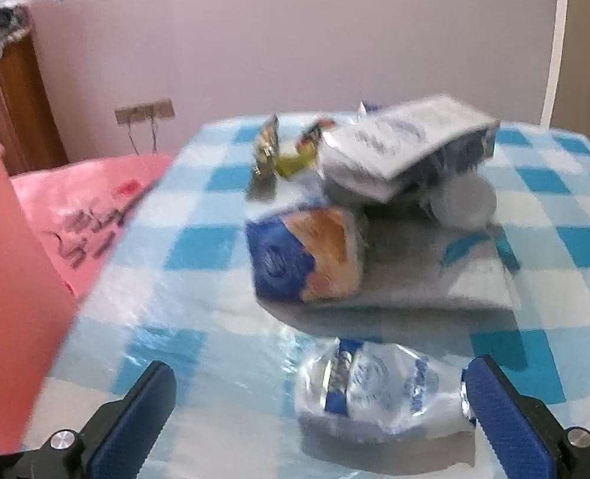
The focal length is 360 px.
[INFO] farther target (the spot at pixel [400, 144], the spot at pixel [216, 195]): the spot at pixel [216, 195]
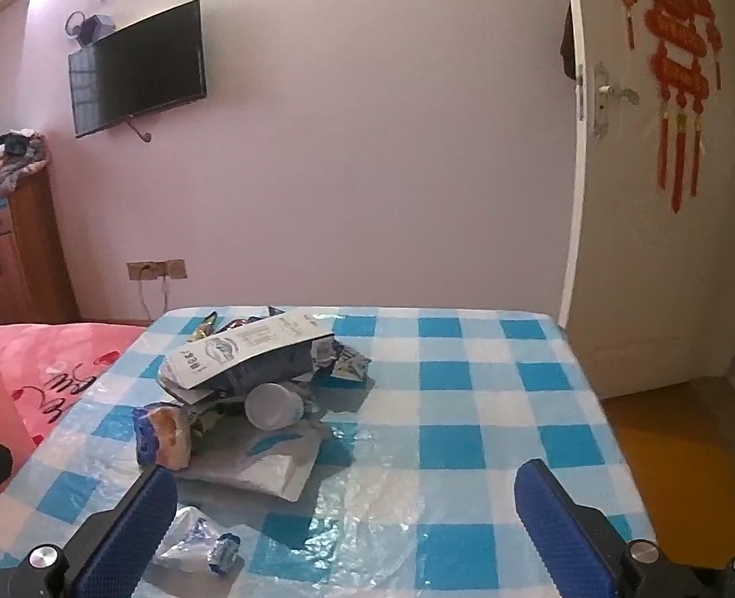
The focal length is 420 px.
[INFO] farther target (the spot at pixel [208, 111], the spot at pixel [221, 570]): the spot at pixel [208, 111]
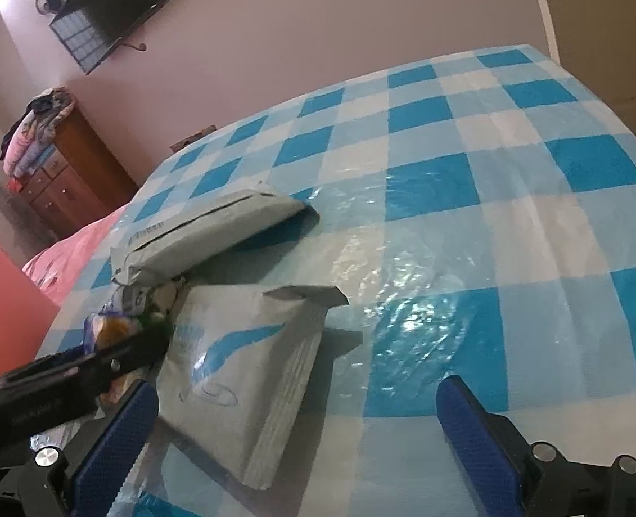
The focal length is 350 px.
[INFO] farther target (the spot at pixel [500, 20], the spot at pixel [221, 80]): the spot at pixel [221, 80]
